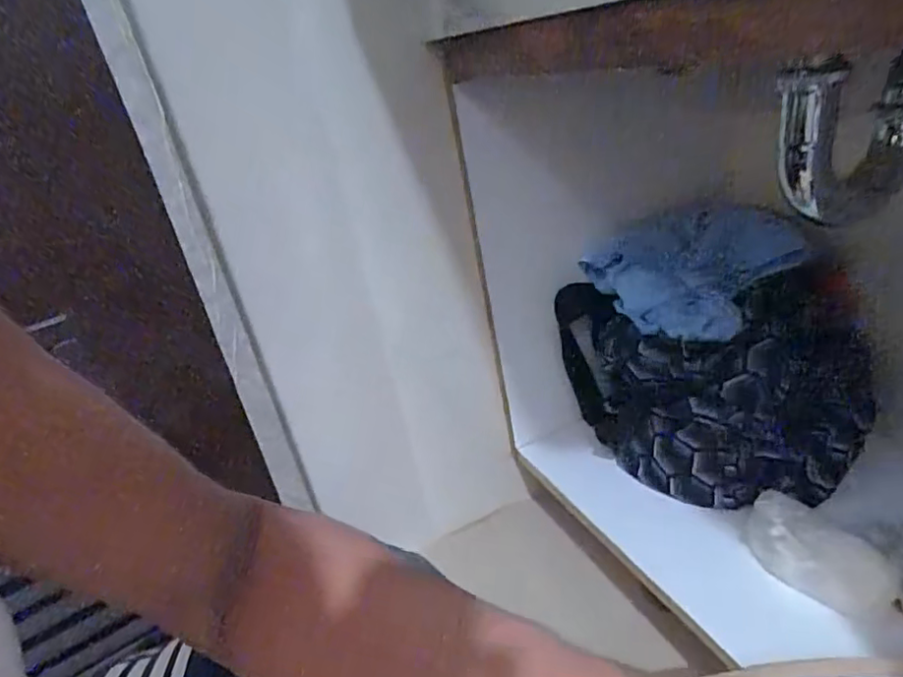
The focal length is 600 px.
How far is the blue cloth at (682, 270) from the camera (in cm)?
66.3
